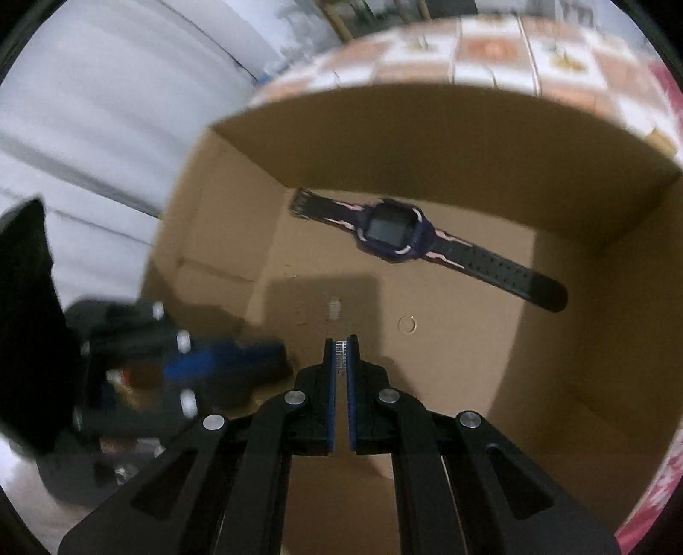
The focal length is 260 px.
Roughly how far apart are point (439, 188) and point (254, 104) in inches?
14.02

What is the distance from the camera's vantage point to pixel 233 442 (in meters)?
0.06

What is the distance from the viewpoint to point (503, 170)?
0.11 meters

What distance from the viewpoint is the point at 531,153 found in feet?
0.29

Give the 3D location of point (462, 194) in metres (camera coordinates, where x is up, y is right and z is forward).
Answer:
(0.057, 0.083, 0.154)

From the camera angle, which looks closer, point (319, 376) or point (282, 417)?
point (282, 417)

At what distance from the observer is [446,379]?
0.15m

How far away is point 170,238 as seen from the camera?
162 mm

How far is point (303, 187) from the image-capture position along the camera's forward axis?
0.762 ft

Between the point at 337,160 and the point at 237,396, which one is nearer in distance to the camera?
the point at 237,396

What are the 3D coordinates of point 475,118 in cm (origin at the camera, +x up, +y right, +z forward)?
(7.3, 6.1, 8.9)

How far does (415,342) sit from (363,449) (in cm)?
11.0

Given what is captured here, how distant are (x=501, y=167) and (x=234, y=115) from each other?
0.561ft

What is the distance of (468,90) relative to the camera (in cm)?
7.6

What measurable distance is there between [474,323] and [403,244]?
70 millimetres

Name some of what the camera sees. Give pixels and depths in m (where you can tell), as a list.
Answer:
- small gold ring (407, 325)
- dark purple smartwatch (395, 231): 0.173 m
- box floor (491, 363): 0.140 m

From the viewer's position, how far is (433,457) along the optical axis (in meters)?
0.05
